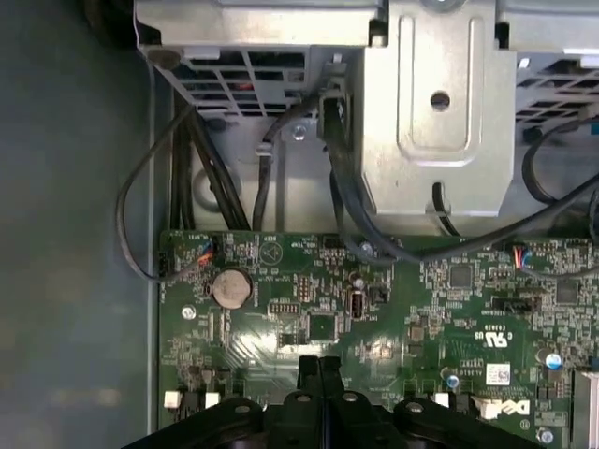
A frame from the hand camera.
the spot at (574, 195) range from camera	17.8 cm
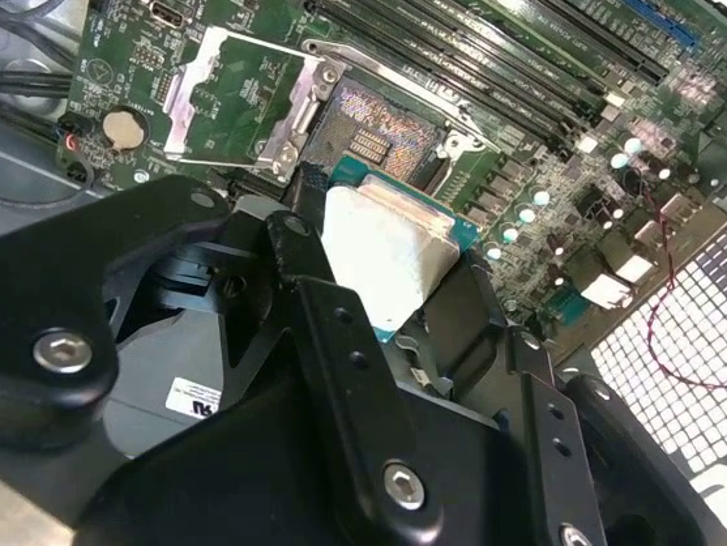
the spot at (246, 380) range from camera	9.7 cm
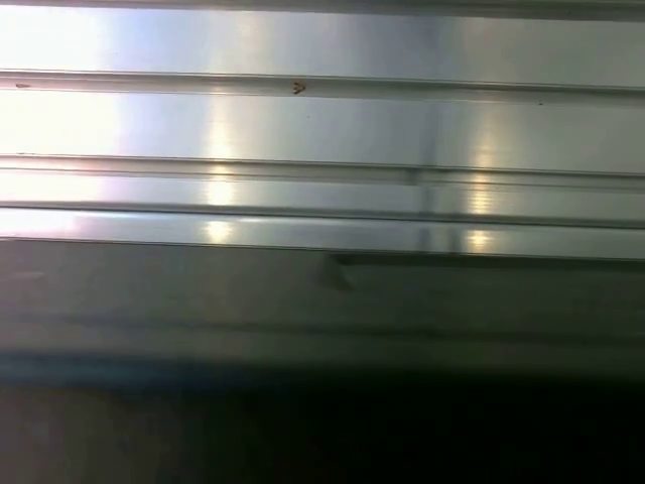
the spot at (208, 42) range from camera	18.6 cm
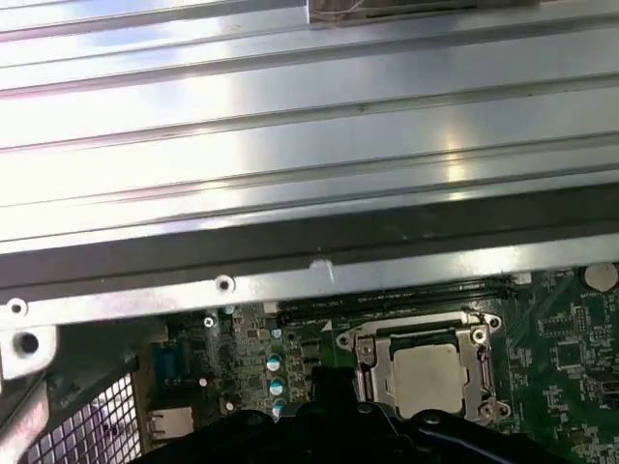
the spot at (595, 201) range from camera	8.7 cm
